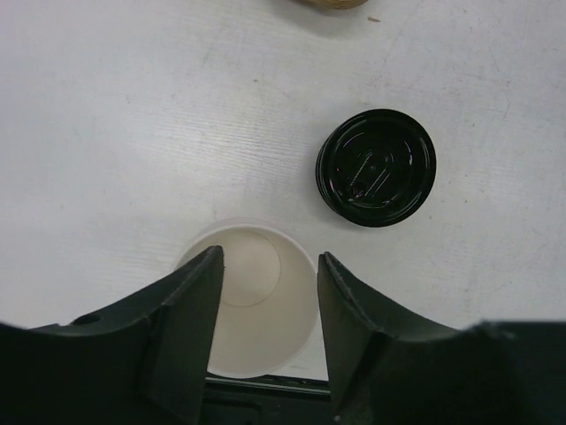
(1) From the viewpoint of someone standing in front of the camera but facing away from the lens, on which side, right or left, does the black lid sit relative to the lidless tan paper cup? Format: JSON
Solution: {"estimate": "right"}
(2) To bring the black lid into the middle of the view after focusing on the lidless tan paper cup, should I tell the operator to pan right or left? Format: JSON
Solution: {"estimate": "right"}
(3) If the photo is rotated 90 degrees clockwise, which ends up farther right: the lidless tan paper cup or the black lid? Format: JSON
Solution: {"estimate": "the black lid"}
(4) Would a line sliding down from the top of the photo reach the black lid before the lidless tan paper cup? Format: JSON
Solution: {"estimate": "yes"}
